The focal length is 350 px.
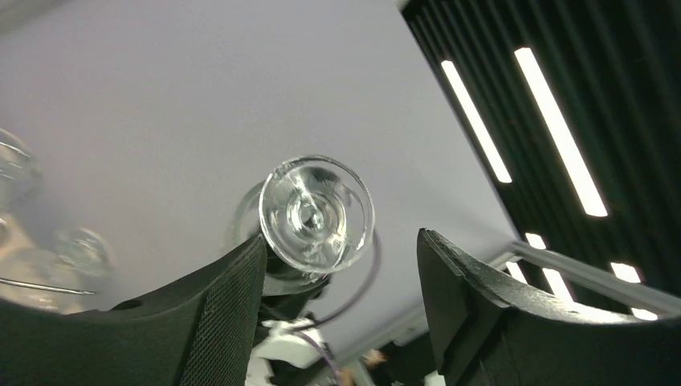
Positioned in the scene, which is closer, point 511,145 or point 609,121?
point 609,121

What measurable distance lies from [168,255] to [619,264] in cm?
267.9

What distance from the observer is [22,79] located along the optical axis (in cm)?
73.0

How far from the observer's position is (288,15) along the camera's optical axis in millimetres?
773

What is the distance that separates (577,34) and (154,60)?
188.5 cm

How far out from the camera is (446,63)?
2844 millimetres

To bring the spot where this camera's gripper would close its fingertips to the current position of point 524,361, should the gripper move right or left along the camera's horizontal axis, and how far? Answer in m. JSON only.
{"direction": "right", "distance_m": 0.032}

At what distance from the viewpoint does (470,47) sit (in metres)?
2.484

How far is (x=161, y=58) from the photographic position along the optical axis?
758 millimetres

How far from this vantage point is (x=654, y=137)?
162.4 cm

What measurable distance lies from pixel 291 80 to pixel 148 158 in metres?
0.370

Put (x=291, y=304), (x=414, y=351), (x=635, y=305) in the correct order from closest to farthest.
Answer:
(x=291, y=304) → (x=635, y=305) → (x=414, y=351)

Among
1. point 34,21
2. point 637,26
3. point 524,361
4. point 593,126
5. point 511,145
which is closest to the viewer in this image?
point 524,361

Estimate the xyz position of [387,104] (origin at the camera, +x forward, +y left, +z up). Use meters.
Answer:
(0.819, -0.097, 0.209)

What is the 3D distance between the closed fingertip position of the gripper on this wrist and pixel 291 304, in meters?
0.148

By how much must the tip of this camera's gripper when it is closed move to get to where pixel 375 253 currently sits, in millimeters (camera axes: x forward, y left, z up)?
(712, -72, -131)

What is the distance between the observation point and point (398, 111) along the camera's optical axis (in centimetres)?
82.4

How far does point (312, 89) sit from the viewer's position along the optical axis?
799 millimetres

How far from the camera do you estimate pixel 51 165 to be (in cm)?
75.7

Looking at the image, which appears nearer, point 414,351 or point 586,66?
point 414,351

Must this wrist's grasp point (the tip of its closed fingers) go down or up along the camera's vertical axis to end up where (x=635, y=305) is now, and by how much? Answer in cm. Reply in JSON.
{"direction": "down", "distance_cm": 16.6}

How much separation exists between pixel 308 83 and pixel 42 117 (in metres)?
0.581

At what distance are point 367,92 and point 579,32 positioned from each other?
1509 mm

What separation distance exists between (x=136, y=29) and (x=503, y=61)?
2.167 meters

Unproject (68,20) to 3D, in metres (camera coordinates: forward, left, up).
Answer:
(0.727, 0.588, 0.365)

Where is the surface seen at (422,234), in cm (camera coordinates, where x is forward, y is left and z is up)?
(13.9, -3.1, -1.7)

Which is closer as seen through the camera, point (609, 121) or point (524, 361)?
point (524, 361)
